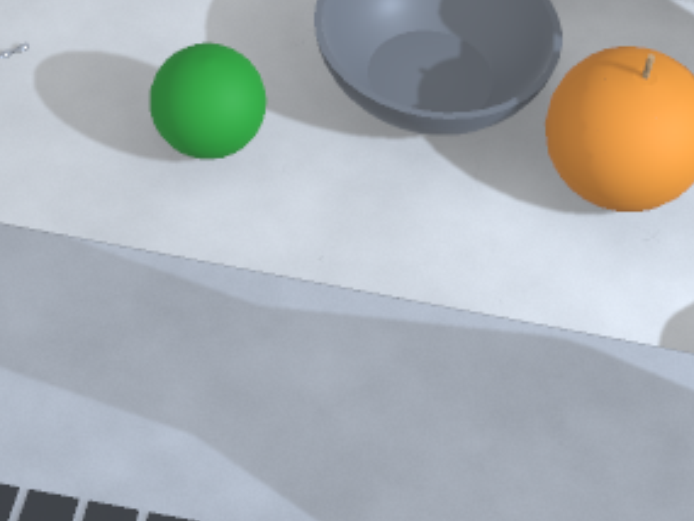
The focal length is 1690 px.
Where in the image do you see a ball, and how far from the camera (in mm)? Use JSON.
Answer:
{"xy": [208, 101], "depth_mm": 601}

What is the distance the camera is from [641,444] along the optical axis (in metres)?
0.559

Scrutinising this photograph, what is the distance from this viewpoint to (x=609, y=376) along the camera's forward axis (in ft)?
1.885

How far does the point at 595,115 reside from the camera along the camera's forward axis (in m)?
0.595

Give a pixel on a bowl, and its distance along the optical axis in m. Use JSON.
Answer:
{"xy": [437, 35], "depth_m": 0.677}

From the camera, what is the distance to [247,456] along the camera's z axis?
546mm

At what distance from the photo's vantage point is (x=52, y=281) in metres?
0.581

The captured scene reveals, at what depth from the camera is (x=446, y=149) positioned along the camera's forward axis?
0.646m

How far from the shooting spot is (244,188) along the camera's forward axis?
627 millimetres
